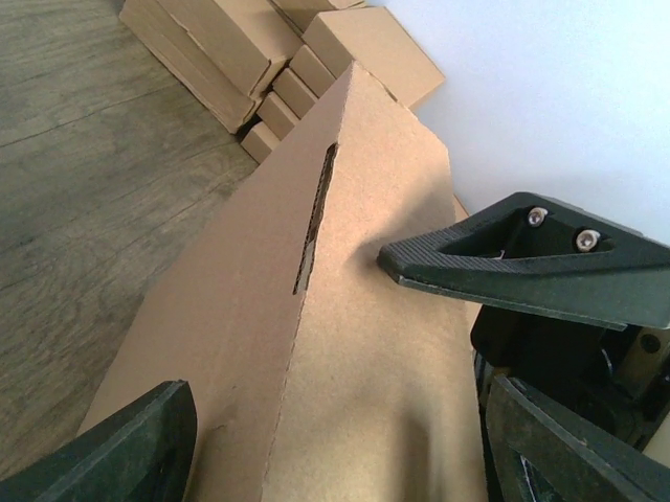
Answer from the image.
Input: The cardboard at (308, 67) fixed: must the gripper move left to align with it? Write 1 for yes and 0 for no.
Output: 1
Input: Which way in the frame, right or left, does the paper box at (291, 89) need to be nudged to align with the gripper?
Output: Right
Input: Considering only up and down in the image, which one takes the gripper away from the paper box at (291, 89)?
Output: Down
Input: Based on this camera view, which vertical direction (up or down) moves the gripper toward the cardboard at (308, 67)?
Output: Up
